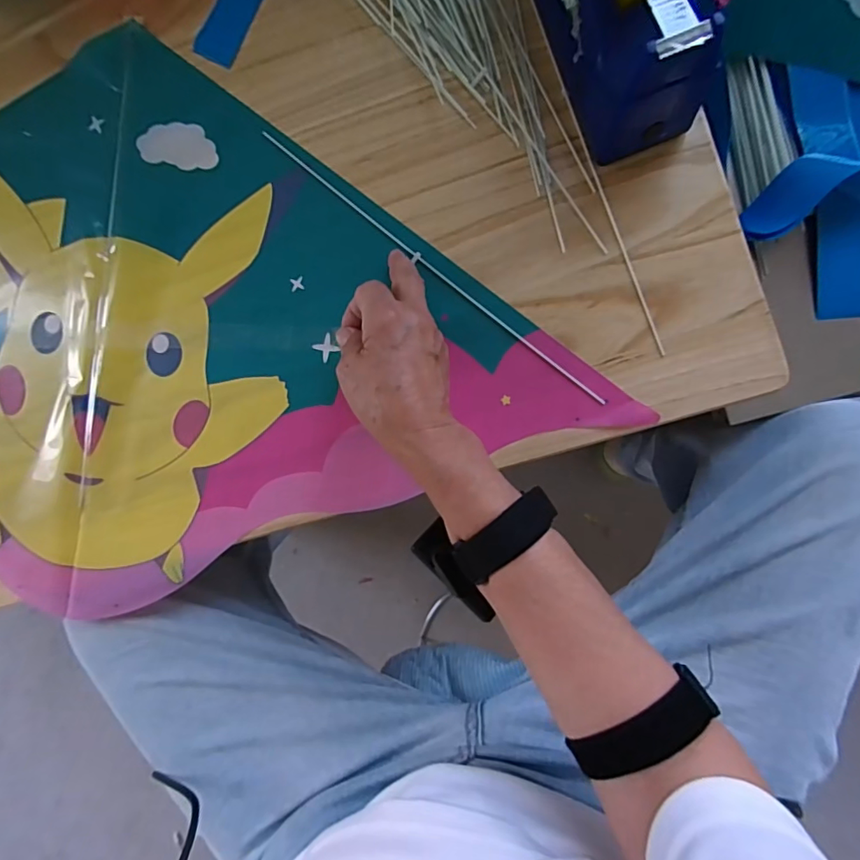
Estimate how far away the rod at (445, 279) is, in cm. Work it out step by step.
Opposite edges: (263, 134), (603, 404)
True size ≈ 34.7 cm
Size in pixels = √((603 − 263)² + (404 − 134)²) = 434 px
Focal length ≈ 500 px
Distance from the camera = focal length × true size / size in pixels = 500 × 34.7 / 434 = 40.0 cm
